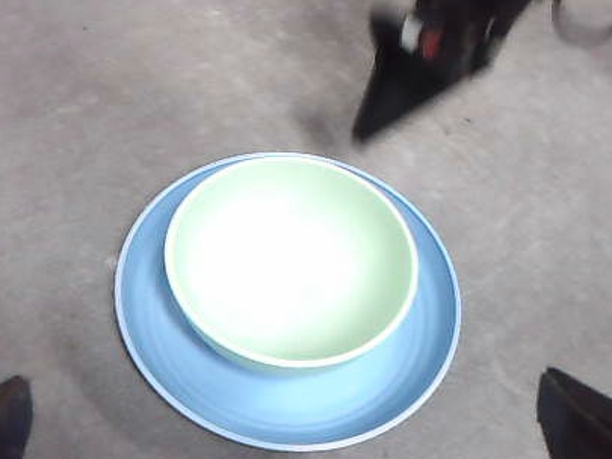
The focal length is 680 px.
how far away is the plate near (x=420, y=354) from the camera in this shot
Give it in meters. 0.401 meters
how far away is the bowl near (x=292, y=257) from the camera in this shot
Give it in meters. 0.435 meters
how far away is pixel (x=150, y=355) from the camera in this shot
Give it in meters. 0.376 meters
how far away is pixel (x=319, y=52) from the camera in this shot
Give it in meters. 0.567 meters
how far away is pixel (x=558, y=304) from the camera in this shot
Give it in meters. 0.446 meters
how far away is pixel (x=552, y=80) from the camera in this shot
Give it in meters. 0.580 meters
